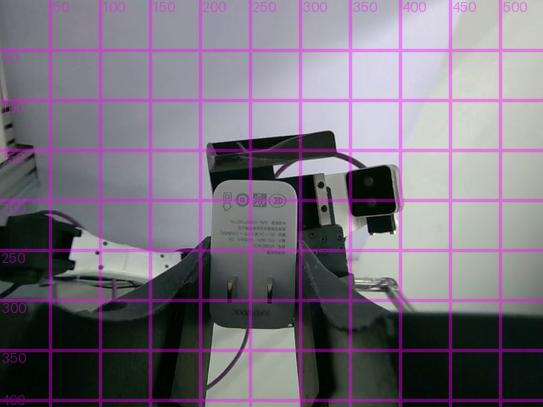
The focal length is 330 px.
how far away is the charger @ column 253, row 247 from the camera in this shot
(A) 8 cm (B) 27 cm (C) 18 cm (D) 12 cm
D
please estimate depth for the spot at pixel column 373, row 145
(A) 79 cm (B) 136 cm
A
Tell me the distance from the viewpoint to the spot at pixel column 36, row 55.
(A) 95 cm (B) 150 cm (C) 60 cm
C
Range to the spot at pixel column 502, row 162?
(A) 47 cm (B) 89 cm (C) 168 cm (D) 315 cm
B
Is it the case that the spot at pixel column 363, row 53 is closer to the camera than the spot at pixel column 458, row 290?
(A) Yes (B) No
A
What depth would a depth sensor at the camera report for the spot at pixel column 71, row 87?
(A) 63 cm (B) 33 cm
A
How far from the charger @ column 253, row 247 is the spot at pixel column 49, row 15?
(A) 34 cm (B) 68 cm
B
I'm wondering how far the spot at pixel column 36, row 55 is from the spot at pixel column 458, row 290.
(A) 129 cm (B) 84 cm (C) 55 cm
A
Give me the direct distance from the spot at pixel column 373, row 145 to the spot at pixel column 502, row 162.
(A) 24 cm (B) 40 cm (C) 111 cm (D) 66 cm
B
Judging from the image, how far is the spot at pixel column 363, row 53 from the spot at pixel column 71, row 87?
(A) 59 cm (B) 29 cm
A
